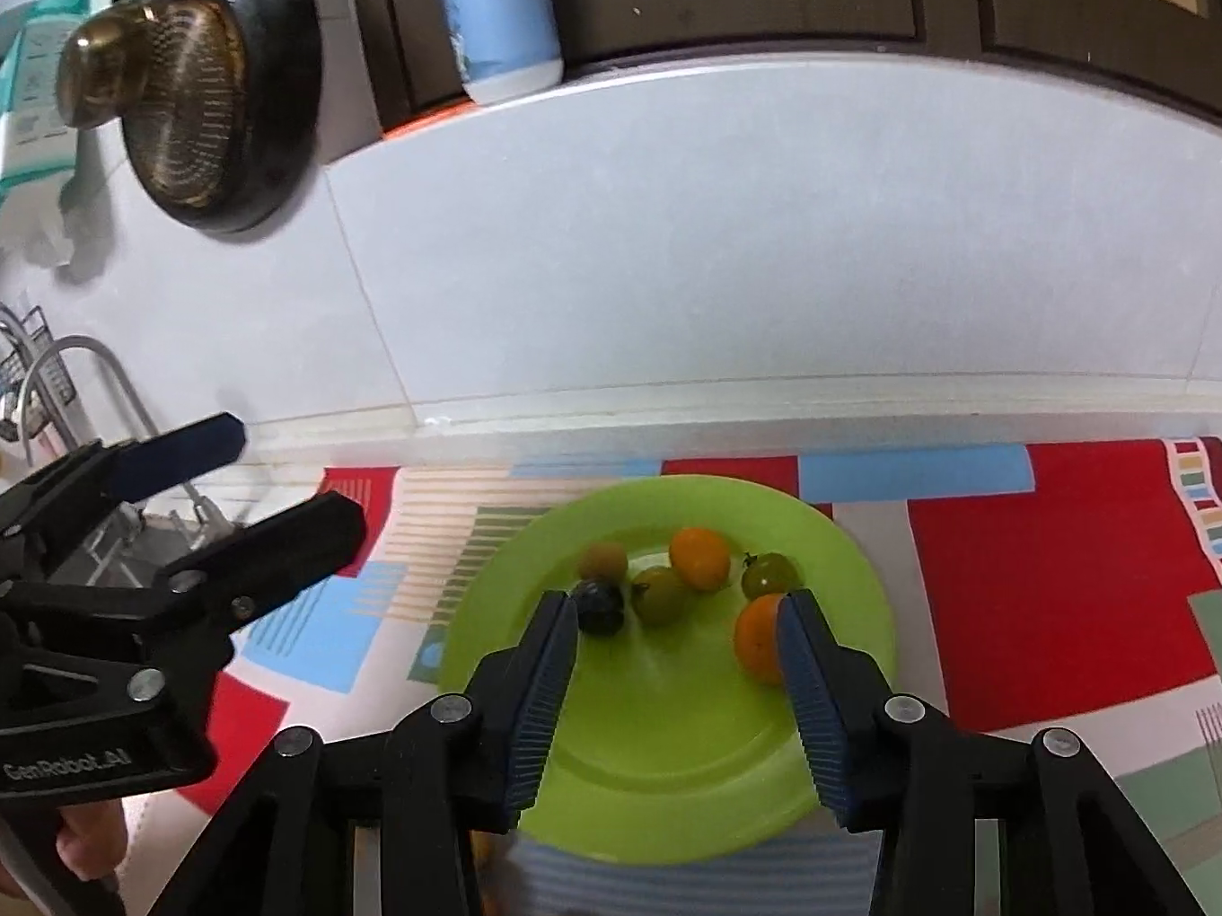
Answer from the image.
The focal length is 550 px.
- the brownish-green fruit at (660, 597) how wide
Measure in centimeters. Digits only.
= 2.7
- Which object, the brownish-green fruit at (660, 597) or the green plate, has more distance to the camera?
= brownish-green fruit
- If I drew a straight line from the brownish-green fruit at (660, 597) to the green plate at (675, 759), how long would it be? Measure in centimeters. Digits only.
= 7.8
